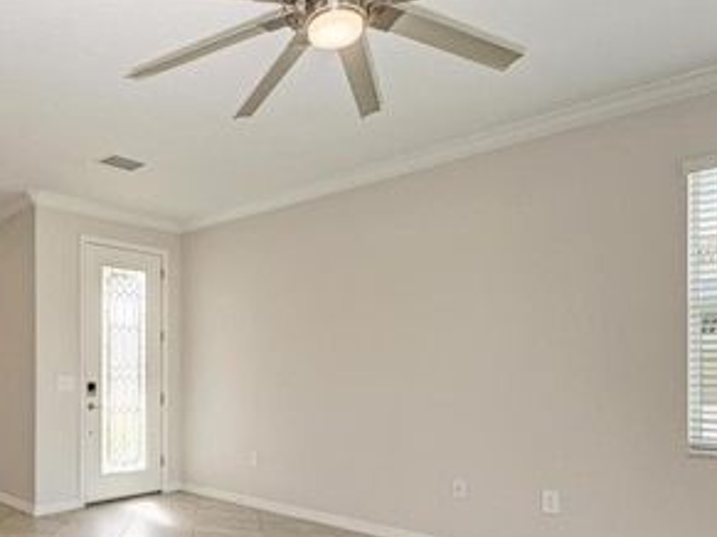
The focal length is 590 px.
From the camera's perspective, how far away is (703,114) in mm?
3691

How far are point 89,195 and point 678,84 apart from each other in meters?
3.82

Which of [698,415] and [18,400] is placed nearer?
[698,415]

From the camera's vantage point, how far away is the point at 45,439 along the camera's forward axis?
422cm

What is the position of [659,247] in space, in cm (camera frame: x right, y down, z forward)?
(146, -5, 368)

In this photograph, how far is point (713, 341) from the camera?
11.5 feet

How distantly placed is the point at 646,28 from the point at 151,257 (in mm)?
3906

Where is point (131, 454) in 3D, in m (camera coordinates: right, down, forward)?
(-2.08, 1.70, 4.94)

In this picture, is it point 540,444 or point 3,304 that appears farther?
point 3,304

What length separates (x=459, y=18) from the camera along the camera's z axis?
2869mm

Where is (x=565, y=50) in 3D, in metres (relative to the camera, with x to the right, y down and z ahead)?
(0.85, -0.95, 3.26)

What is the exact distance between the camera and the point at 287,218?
5.07 meters

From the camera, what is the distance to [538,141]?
4.10m

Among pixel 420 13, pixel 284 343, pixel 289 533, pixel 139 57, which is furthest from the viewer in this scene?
pixel 284 343

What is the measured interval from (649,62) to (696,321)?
1.28 meters

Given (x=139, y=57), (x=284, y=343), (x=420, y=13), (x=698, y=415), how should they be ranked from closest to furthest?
1. (x=420, y=13)
2. (x=139, y=57)
3. (x=698, y=415)
4. (x=284, y=343)

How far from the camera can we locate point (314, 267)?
486 cm

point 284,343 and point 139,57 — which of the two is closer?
point 139,57

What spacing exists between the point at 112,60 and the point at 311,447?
3.17 meters

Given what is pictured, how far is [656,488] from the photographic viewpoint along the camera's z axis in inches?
137

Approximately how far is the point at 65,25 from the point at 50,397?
3081 millimetres

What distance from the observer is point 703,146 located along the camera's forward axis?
3666 mm

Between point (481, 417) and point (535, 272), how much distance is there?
0.95 meters
